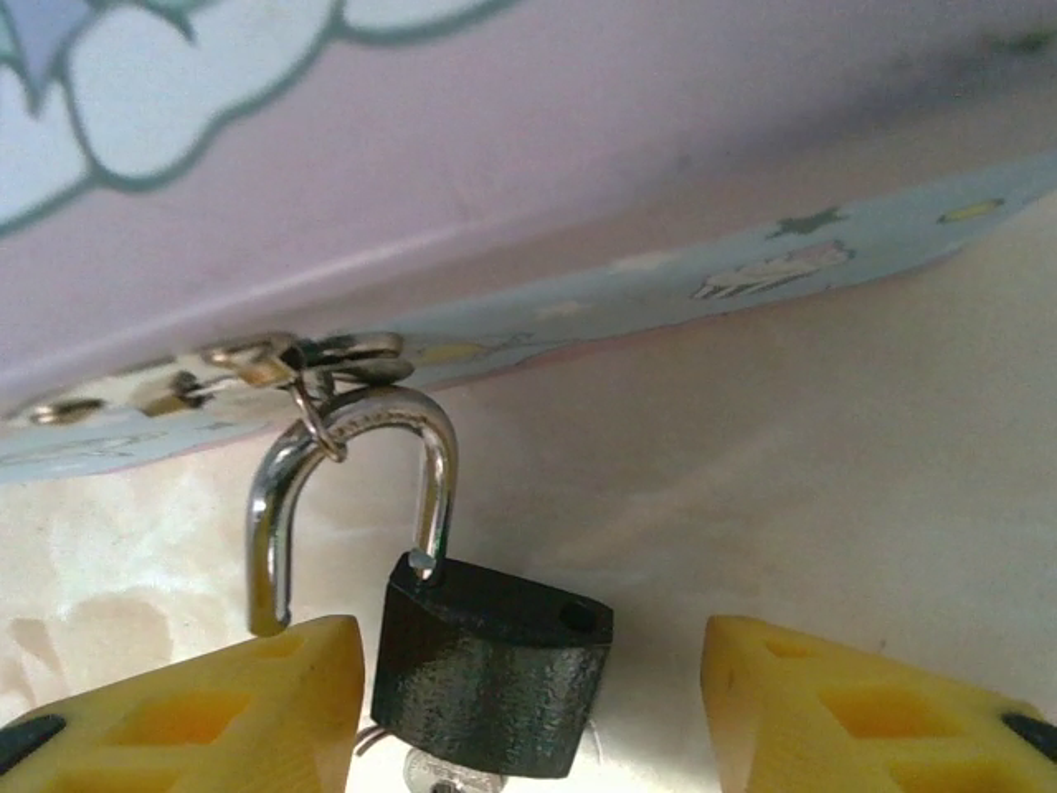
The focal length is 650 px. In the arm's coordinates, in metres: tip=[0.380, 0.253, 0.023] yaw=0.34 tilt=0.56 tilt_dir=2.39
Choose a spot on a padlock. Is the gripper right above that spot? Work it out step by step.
Padlock: at (492, 669)
Where the gripper would land: (533, 649)
Gap right in the image ≈ -0.003 m
Gap up in the image ≈ -0.001 m
Image right, in the arm's axes = (cos(yaw), sin(yaw)) = (cos(0.34), sin(0.34)) = (0.943, 0.333)
Image up, in the arm's axes = (-sin(yaw), cos(yaw)) = (-0.333, 0.943)
Move = gap right × image right + gap up × image up = -0.003 × (0.943, 0.333) + (-0.001) × (-0.333, 0.943) = (-0.002, -0.002) m
Target = tip + move = (0.380, 0.253) + (-0.002, -0.002) = (0.378, 0.251) m
Distance to move = √((-0.002)² + (-0.002)²) = 0.003 m
Lined up (within 0.02 m)? 0.003 < 0.02, so yes
